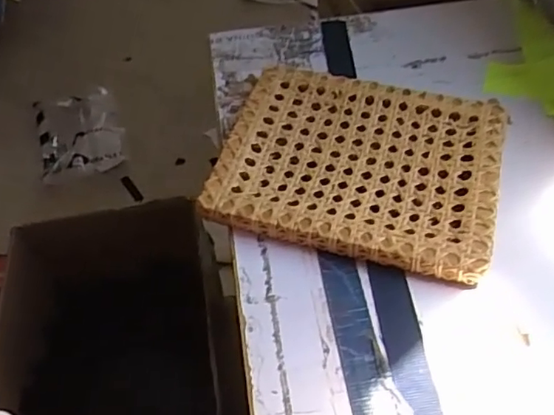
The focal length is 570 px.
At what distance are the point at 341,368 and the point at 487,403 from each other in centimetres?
13.4

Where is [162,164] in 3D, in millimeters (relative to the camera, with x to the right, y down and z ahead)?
(-371, -140, 1847)

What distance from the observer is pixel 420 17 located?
867 millimetres

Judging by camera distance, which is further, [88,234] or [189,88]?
[189,88]

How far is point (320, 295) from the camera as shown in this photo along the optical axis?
0.591 m

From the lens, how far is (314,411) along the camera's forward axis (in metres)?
0.521

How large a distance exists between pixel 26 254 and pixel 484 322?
0.882 meters

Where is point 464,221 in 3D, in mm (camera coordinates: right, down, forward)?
(199, 14, 607)

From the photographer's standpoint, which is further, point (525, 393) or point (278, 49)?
point (278, 49)

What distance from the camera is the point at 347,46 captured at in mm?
852

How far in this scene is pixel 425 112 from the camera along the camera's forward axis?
71.3 centimetres

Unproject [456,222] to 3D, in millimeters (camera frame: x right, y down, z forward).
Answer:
(192, 16, 610)

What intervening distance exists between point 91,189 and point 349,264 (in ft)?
4.067

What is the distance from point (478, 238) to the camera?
1.929 ft

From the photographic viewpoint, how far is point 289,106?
73.6 centimetres

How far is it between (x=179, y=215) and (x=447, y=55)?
0.561 m

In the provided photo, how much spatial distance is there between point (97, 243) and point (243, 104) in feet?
1.708

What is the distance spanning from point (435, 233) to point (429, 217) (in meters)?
0.025

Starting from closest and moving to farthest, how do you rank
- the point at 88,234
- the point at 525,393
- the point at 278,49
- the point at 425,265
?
the point at 525,393, the point at 425,265, the point at 278,49, the point at 88,234

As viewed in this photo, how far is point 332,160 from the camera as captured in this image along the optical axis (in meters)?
0.681

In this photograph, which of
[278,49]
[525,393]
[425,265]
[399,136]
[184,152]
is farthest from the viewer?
[184,152]

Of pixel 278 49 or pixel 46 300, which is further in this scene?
pixel 46 300

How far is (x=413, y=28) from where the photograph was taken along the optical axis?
2.759 ft
